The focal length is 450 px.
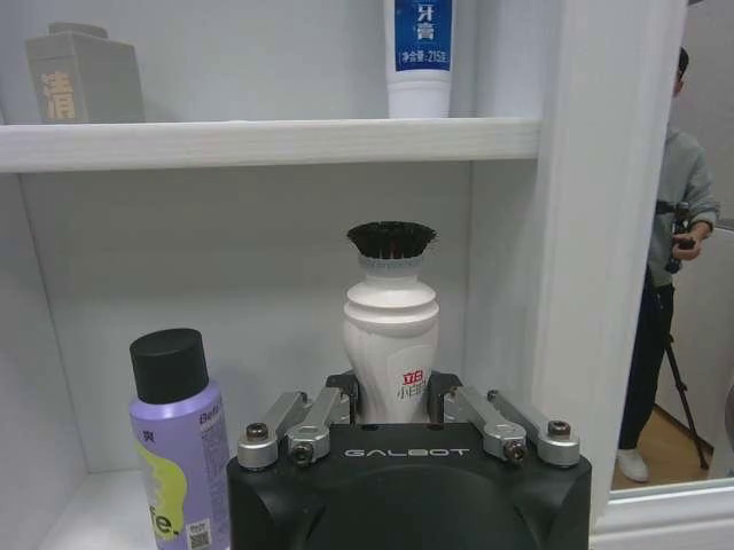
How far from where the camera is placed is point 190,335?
0.231 meters

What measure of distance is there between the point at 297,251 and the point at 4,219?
154 millimetres

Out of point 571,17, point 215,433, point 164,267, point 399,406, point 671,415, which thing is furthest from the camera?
point 671,415

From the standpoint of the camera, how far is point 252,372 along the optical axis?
11.78 inches

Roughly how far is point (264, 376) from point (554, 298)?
0.193 m

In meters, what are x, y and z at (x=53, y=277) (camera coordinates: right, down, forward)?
(-0.186, -0.001, 0.264)

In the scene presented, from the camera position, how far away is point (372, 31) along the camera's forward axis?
0.241 metres

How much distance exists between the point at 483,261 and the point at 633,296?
9.4cm

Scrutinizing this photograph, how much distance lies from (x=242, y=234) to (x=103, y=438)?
0.166 meters

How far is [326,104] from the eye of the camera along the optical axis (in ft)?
0.828

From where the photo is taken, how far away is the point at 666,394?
1897 millimetres

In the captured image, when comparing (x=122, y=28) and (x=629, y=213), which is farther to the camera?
(x=122, y=28)

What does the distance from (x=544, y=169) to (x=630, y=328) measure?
0.081 metres

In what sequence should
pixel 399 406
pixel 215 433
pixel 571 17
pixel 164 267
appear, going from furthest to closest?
pixel 164 267, pixel 215 433, pixel 399 406, pixel 571 17

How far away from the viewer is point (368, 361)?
193mm

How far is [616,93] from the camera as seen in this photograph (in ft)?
0.565

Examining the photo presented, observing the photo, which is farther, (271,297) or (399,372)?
(271,297)

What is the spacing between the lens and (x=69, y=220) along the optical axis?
258 mm

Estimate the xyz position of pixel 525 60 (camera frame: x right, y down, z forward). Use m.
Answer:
(0.069, -0.096, 0.196)

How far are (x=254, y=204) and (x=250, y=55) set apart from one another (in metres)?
0.081

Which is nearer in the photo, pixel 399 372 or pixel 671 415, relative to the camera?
pixel 399 372

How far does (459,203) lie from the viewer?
29.0cm

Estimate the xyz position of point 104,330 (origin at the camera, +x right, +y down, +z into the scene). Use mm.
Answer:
(-164, 32, 278)
